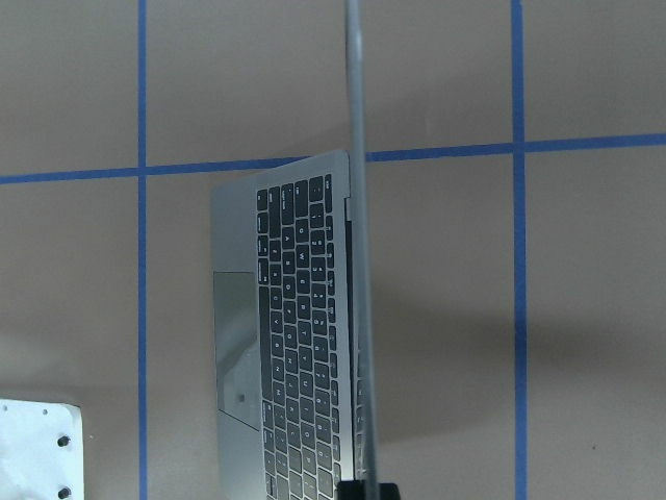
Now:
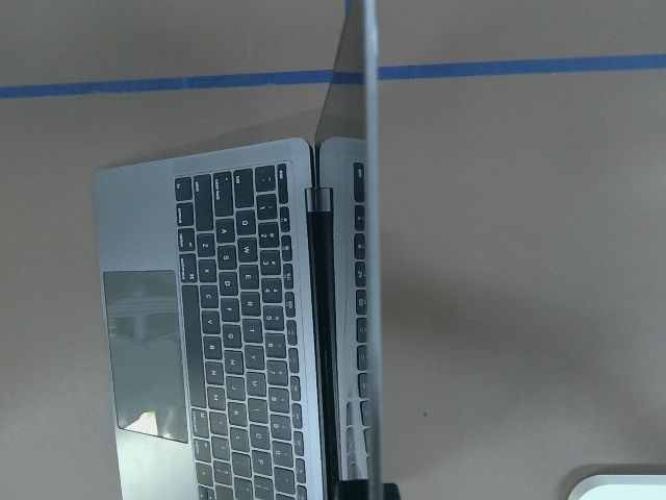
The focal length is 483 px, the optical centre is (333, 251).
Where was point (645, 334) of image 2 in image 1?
out of view
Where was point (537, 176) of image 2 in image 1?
out of view
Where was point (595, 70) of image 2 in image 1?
out of view
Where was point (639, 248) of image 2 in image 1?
out of view
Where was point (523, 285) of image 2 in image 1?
out of view
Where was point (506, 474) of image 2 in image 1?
out of view
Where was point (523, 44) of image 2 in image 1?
out of view
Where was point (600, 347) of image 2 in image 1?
out of view
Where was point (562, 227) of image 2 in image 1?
out of view
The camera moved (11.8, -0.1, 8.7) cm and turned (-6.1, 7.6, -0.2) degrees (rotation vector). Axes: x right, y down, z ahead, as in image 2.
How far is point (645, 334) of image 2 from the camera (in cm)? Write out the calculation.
In image 1: out of view, so can't triangulate
Depth by eye ≈ 34.7 cm
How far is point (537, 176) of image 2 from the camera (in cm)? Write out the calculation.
In image 1: out of view, so can't triangulate
Depth by eye ≈ 34.9 cm
